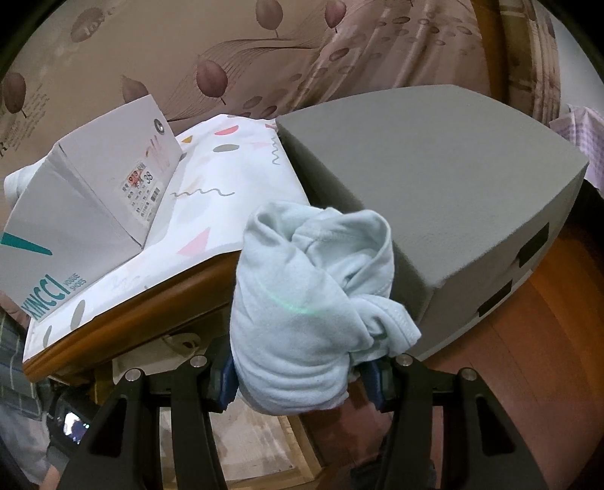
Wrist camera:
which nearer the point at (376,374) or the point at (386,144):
point at (376,374)
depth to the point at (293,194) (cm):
19.0
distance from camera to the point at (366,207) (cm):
16.2
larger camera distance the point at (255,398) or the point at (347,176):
point at (347,176)
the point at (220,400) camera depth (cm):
6.5
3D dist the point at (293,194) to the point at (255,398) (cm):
15.5
